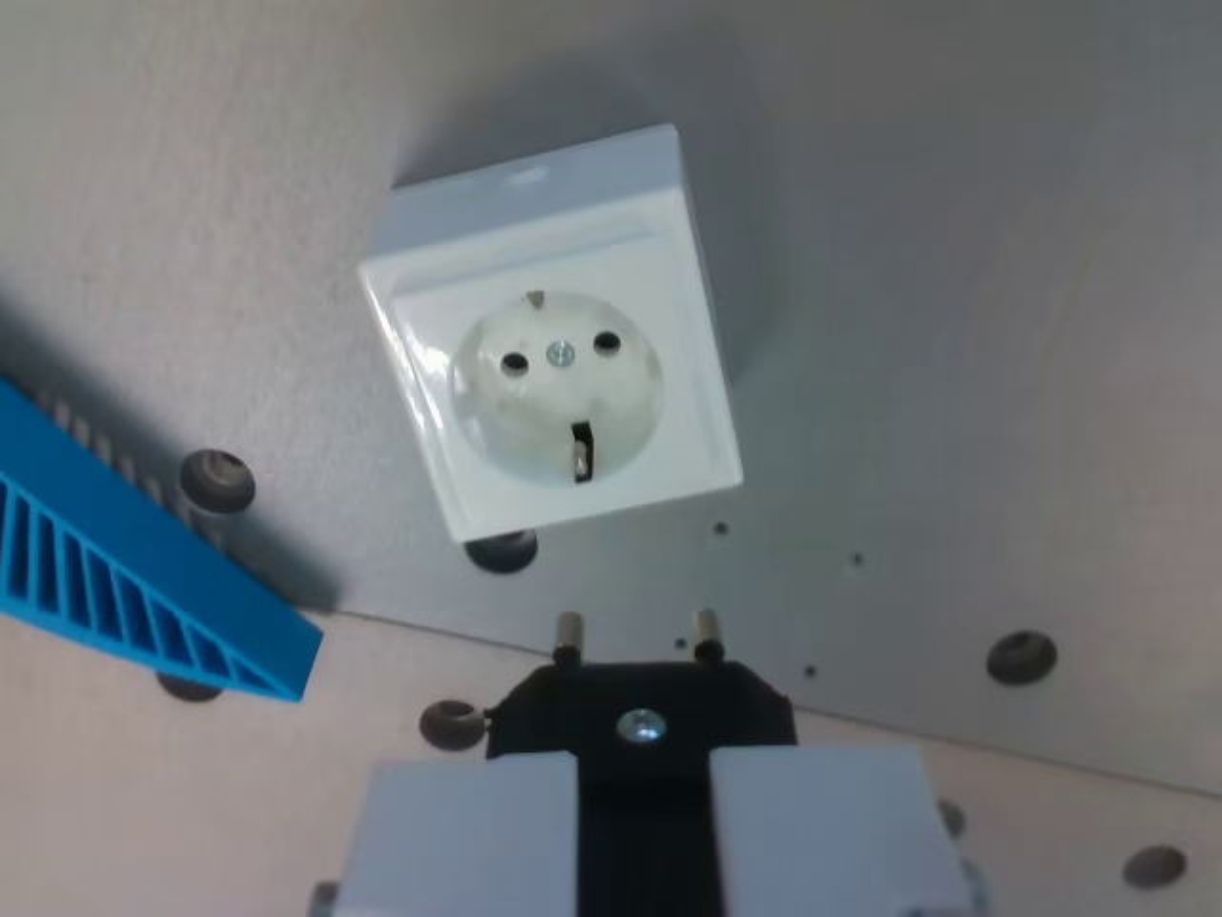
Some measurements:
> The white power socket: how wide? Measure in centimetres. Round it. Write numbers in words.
six centimetres
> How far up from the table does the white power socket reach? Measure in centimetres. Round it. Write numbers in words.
five centimetres
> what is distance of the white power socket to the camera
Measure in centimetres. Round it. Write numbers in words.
twenty-two centimetres
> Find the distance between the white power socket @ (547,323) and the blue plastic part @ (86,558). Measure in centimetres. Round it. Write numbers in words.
twelve centimetres
